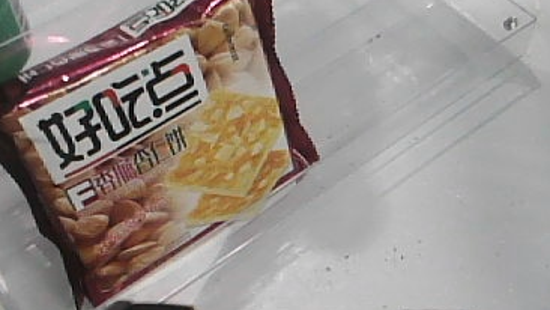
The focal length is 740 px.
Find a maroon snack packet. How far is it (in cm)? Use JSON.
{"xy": [152, 134], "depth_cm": 33.1}
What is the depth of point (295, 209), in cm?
41.7
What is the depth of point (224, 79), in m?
0.343
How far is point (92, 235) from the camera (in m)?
0.338
